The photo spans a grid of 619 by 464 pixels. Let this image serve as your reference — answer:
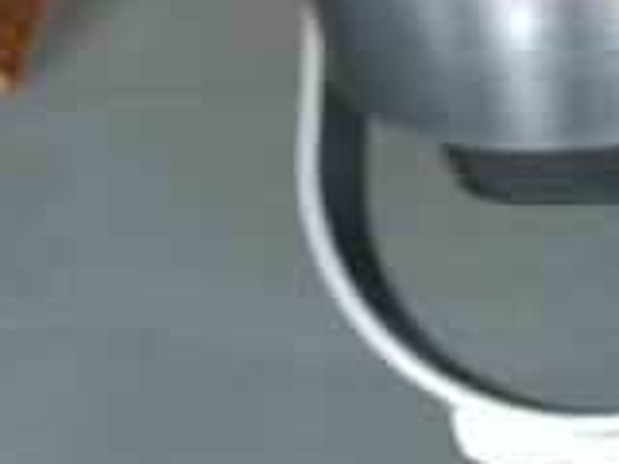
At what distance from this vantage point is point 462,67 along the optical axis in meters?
0.20

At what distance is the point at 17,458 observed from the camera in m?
0.53

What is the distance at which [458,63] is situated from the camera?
19.9 cm

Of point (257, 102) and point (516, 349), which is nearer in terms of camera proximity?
point (516, 349)

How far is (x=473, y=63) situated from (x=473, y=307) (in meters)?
0.31

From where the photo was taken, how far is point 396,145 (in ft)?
1.81

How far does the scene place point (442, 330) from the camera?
0.50 metres

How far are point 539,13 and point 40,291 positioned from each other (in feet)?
1.38

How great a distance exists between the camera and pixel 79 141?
2.015 feet

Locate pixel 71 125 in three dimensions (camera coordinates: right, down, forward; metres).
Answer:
(-0.120, -0.054, 0.623)

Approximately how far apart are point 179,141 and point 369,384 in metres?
0.17

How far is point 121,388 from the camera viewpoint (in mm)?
531

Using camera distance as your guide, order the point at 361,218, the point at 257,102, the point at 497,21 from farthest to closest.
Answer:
the point at 257,102
the point at 361,218
the point at 497,21

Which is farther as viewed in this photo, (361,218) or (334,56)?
(361,218)

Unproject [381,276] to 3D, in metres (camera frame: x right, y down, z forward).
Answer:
(0.016, 0.010, 0.270)

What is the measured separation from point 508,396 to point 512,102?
7.5 centimetres

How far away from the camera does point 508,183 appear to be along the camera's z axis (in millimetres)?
387

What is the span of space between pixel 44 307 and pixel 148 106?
0.11 metres

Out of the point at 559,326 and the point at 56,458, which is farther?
the point at 56,458

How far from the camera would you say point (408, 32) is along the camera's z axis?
0.20 metres

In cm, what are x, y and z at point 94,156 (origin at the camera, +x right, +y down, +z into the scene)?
(-10.5, -3.7, 60.3)

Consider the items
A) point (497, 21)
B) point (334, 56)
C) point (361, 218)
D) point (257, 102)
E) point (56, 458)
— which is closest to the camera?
point (497, 21)

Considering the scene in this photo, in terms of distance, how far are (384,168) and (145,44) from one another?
158 millimetres
